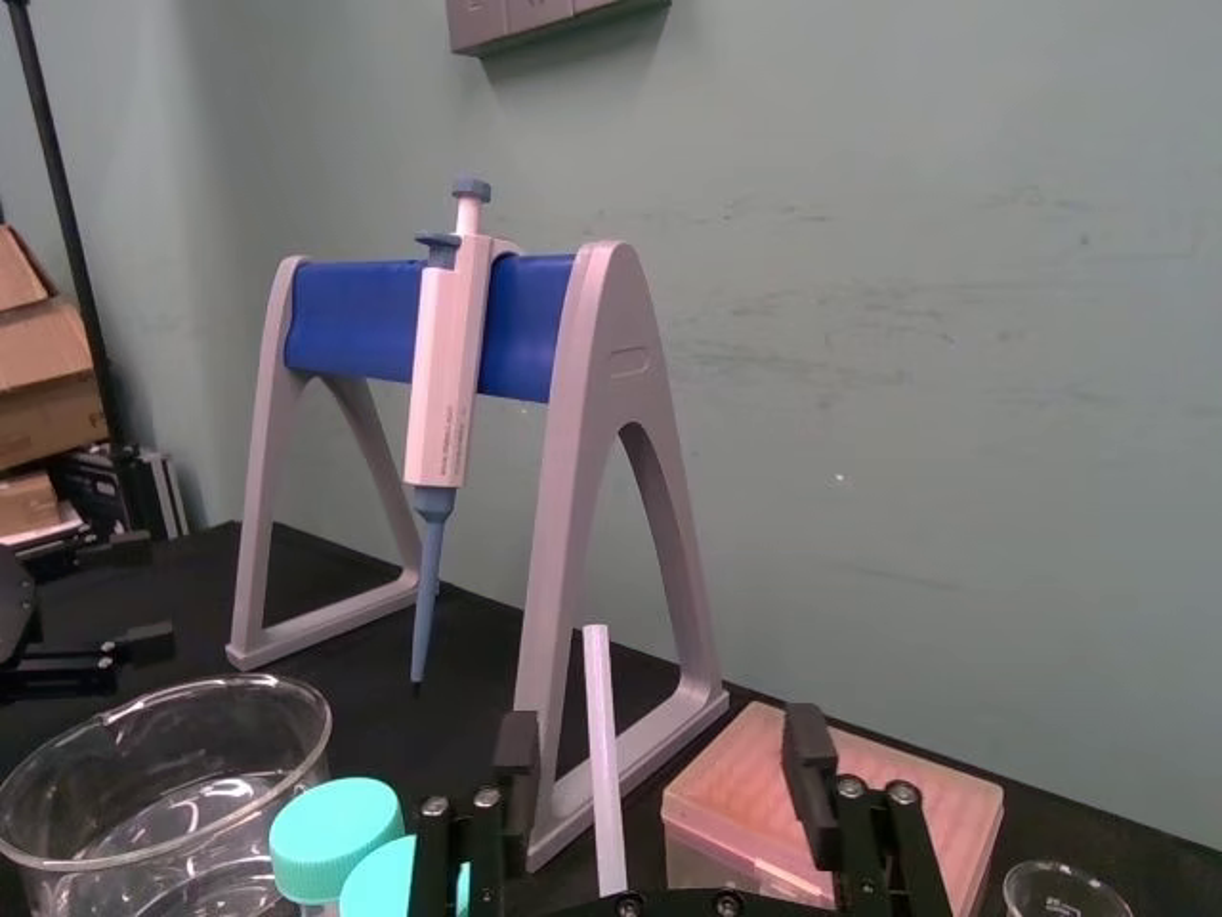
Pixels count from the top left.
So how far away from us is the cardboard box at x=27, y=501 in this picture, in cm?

146.4 cm

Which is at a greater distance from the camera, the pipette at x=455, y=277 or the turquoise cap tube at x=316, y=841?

the pipette

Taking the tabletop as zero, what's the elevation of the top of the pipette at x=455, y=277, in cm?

27.7 cm

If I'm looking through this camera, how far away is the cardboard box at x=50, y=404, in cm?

153.6 cm

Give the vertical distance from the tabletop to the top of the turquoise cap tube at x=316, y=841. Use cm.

12.9 cm

